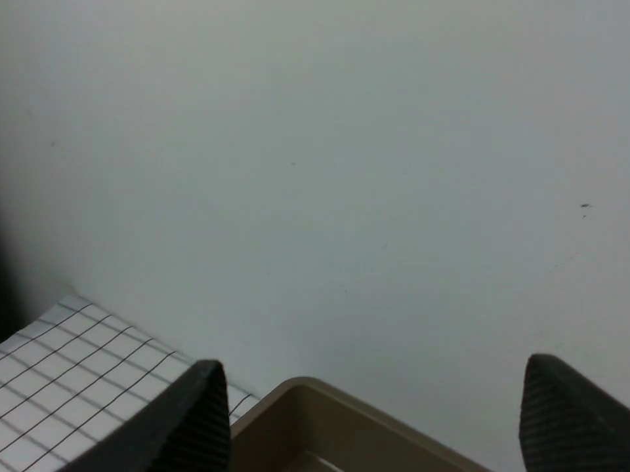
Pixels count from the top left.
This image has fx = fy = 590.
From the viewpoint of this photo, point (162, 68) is 59.1 cm away.
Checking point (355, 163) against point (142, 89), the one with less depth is point (355, 163).
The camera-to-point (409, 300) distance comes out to 52.2 cm.
